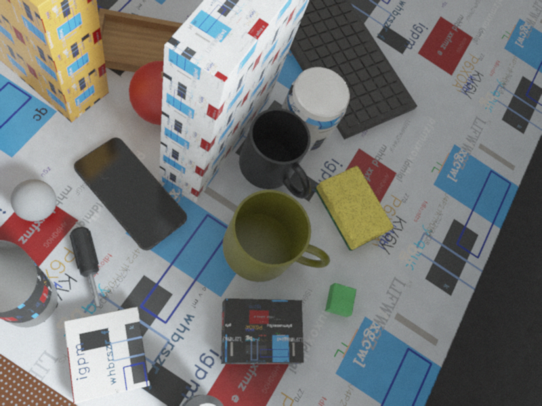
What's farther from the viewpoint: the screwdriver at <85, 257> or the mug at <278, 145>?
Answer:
The mug.
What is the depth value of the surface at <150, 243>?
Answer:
61.7 centimeters.
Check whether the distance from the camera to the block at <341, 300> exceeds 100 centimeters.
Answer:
No.
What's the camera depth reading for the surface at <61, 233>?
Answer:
60.7 centimeters.
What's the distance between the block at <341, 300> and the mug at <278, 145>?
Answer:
22.3 centimeters.
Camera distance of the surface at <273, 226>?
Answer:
66.2 centimeters.
